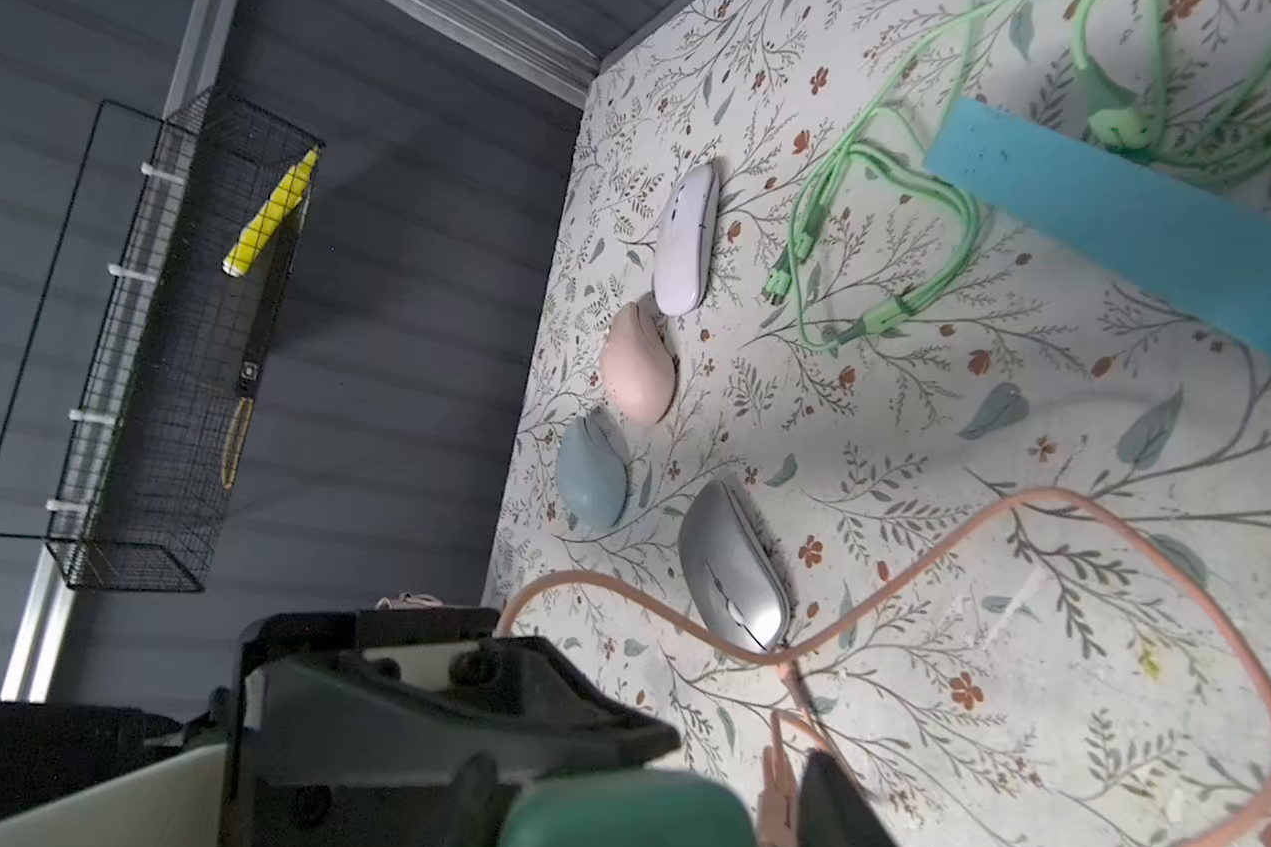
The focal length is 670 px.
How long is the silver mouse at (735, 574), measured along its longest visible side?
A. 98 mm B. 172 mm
A. 98 mm
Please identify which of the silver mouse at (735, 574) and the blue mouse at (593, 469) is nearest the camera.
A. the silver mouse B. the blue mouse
A. the silver mouse
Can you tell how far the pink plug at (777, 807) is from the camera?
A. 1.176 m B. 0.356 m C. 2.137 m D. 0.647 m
B. 0.356 m
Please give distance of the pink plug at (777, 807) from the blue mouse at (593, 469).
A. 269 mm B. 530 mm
A. 269 mm
